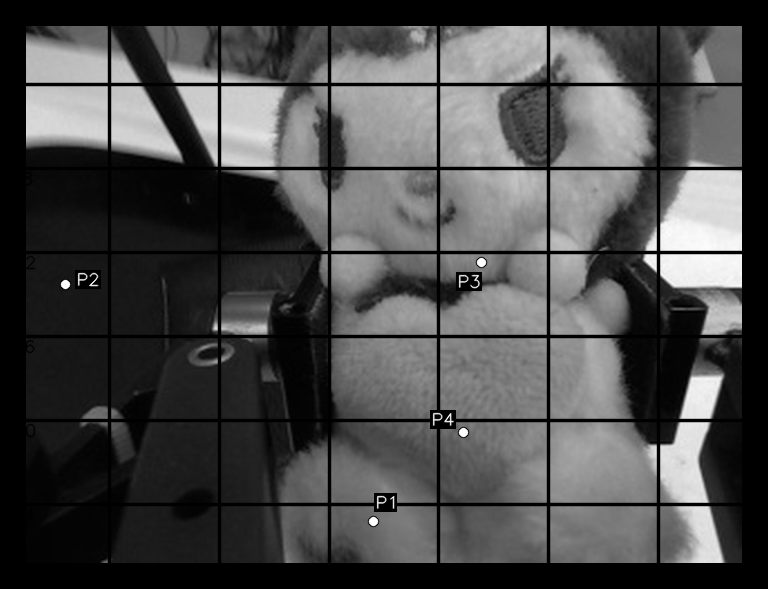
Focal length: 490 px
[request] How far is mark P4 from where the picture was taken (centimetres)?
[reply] 7 centimetres
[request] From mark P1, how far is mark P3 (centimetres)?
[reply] 4 centimetres
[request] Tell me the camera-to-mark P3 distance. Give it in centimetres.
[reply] 8 centimetres
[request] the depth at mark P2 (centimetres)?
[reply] 25 centimetres
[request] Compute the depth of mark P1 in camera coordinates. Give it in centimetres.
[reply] 7 centimetres
